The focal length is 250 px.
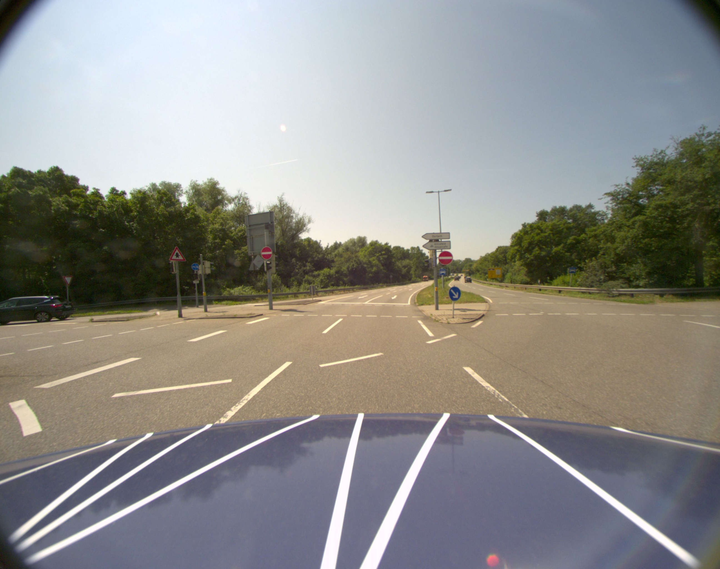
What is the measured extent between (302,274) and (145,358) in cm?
3799

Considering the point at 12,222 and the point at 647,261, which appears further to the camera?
the point at 12,222

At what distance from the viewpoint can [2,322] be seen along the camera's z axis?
14.1 m

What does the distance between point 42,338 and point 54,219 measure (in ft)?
65.5

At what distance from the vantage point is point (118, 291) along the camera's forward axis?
79.0 ft

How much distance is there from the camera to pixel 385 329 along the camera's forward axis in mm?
9194

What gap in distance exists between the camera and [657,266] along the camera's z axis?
55.9 feet

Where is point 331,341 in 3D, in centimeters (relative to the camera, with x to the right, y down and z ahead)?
(-86, 157, 735)

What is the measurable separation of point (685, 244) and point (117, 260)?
43.7 m

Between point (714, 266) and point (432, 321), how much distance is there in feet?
89.3

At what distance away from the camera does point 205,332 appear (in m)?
8.85

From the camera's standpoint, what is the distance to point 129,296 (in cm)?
2400

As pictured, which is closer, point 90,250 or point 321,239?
point 90,250

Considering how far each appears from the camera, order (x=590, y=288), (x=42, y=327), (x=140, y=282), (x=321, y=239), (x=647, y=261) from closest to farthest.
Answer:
(x=42, y=327)
(x=647, y=261)
(x=590, y=288)
(x=140, y=282)
(x=321, y=239)

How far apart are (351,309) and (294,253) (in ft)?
116

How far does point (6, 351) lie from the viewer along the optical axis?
724 centimetres

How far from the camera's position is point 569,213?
56.5m

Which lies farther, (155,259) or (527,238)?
(527,238)

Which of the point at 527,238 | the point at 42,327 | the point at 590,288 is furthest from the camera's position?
the point at 527,238

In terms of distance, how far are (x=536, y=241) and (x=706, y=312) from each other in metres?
22.1

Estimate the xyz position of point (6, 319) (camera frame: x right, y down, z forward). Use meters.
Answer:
(-19.76, 1.81, 14.08)

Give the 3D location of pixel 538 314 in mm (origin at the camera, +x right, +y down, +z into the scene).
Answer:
(8132, 1256, 11624)

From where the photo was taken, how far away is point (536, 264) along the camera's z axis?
117 feet
